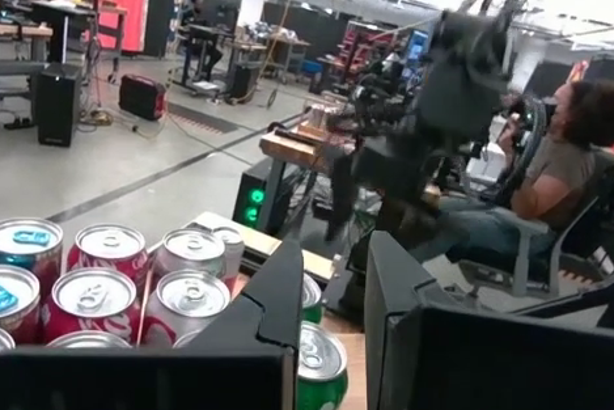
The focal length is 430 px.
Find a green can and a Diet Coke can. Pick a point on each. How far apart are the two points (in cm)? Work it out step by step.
Green can: at (322, 358), depth ≈ 28.5 cm
Diet Coke can: at (191, 299), depth ≈ 30.9 cm
Gap across the image ≈ 9.8 cm
Depth gap = 30.9 - 28.5 = 2.4 cm
Distance = √(gap across the image² + depth gap²) = √(9.8² + 2.4²) = 10.1 cm
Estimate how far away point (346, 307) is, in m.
0.772
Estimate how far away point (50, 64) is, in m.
3.524
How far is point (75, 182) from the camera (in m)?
2.977
